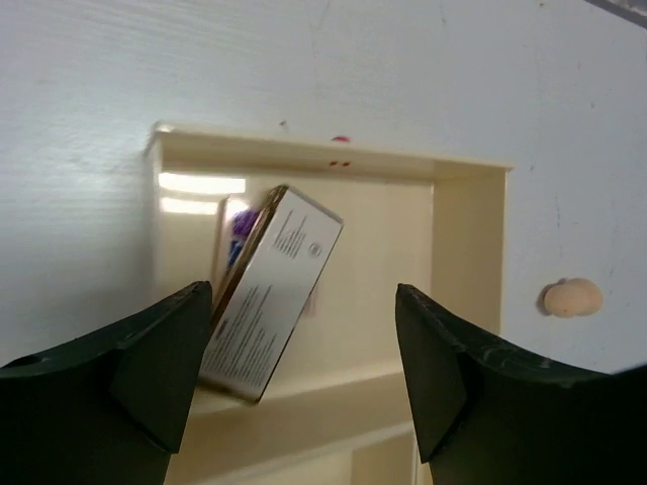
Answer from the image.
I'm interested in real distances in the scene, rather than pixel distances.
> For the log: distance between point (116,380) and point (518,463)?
7.6cm
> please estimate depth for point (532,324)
40.6cm
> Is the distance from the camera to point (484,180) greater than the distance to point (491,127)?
no
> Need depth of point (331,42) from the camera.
27.7cm
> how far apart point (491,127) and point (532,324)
20.5cm
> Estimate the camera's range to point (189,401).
12.7cm
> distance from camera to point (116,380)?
8.0cm
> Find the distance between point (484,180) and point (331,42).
14.5cm
